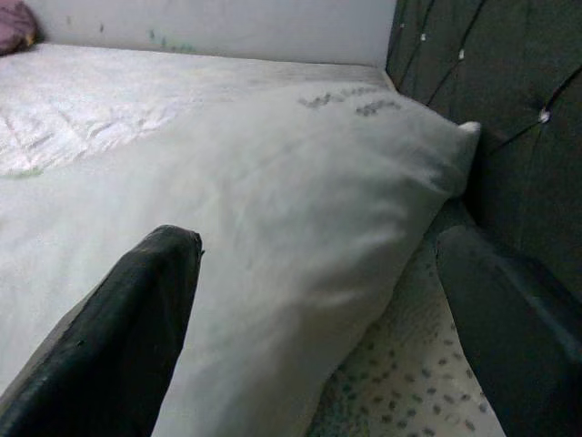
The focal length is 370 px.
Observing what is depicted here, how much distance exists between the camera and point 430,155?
403 millimetres

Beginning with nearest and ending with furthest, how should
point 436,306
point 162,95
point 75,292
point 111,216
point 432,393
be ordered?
point 75,292, point 111,216, point 432,393, point 436,306, point 162,95

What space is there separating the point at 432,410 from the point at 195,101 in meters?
0.800

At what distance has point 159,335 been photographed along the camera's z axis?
0.075 meters

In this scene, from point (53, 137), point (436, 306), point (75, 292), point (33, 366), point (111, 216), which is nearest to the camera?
point (33, 366)

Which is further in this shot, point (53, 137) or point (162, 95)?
point (162, 95)

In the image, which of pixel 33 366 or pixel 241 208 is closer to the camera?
pixel 33 366

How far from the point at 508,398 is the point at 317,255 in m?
0.170

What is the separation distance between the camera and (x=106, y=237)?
0.219m

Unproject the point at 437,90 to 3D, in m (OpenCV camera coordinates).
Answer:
(0.270, -0.231, 0.690)

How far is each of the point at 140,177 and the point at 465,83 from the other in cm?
51.7

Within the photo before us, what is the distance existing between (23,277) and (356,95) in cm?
36.1

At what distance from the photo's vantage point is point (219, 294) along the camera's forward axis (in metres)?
0.195

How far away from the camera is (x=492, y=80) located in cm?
48.9

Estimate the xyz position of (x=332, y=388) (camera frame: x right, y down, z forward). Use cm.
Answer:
(3.1, 13.6, 29.3)

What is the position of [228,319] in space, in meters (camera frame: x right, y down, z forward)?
(-0.032, 0.052, 0.188)

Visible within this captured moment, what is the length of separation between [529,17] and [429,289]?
0.325m

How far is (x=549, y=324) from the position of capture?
0.203 feet

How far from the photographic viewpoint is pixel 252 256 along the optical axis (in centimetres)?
21.9

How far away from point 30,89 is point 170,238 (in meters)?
1.049

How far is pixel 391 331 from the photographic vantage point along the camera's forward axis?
34.1cm

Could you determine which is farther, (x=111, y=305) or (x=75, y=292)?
(x=75, y=292)

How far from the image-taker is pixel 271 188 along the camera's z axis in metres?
0.263
